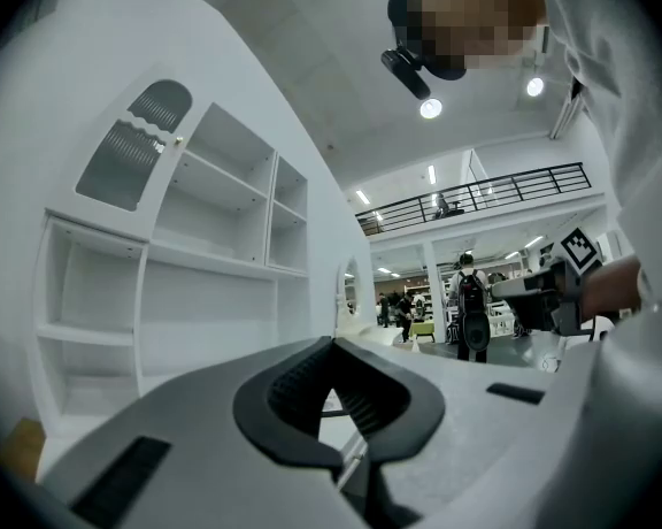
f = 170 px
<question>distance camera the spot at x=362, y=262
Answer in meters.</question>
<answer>2.413</answer>
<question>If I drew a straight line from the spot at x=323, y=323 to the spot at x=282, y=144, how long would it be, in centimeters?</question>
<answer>153.1</answer>
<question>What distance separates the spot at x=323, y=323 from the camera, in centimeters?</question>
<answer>136.4</answer>
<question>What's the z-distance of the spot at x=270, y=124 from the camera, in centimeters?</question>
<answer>113.2</answer>
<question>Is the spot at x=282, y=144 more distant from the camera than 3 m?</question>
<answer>nope</answer>
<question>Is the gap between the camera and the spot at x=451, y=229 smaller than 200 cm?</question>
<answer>nope</answer>
